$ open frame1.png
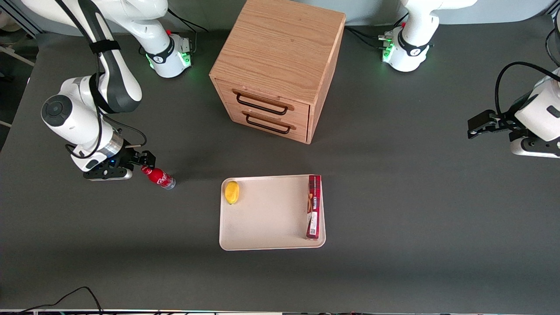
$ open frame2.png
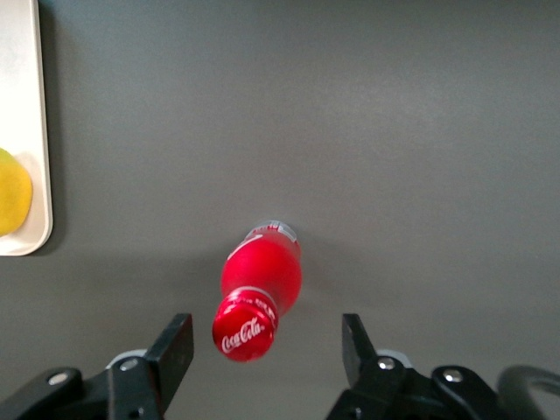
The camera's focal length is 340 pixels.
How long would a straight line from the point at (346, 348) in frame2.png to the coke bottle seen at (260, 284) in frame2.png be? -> Looks like 53 mm.
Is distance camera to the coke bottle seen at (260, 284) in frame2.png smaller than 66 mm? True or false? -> False.
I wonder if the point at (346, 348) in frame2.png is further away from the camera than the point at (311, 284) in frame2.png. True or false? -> False.
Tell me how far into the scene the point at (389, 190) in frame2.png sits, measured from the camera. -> About 312 mm.
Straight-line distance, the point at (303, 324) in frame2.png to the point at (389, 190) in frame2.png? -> About 151 mm, straight-line.
